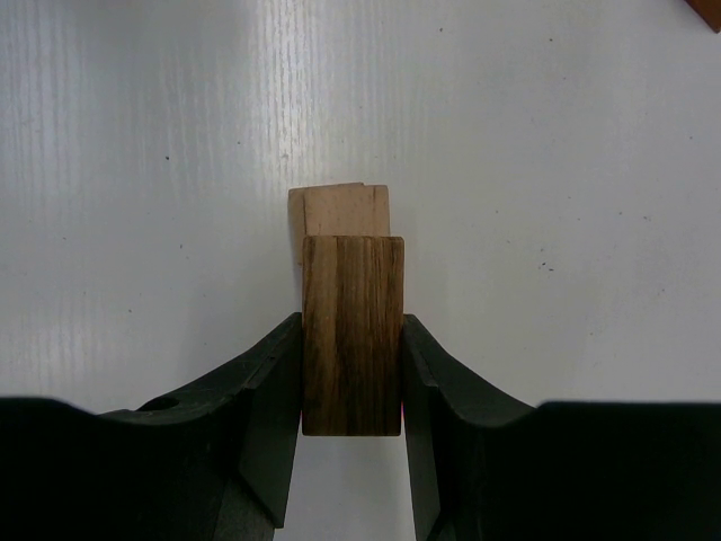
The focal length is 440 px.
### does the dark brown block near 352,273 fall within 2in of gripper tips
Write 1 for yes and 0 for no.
1

